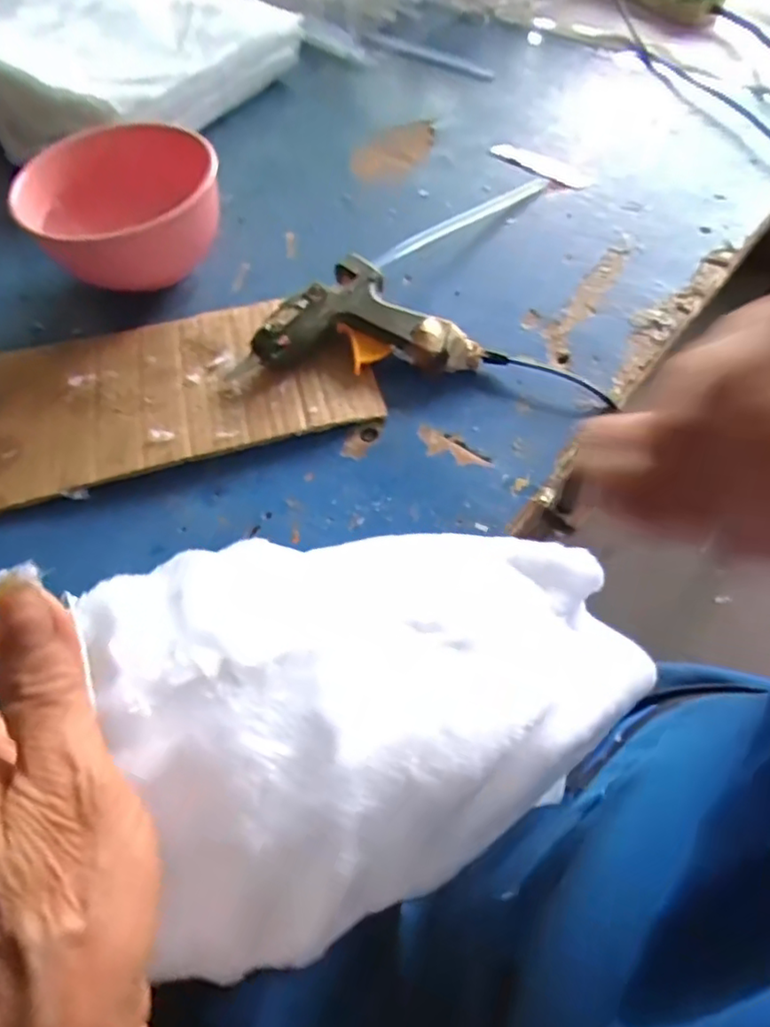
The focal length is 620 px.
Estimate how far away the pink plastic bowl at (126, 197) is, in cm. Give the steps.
Edge pixels: (7, 207), (220, 207)
Physical size ≈ 16.7 cm
Size in pixels = 220 - 7 = 213 px
Depth = focal length × physical size / size in pixels = 620 × 16.7 / 213 = 48.6 cm
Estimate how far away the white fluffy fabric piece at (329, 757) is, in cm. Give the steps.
Edge pixels: (89, 677), (657, 677)
Physical size ≈ 21.7 cm
Size in pixels = 657 - 89 = 568 px
Depth = focal length × physical size / size in pixels = 620 × 21.7 / 568 = 23.7 cm
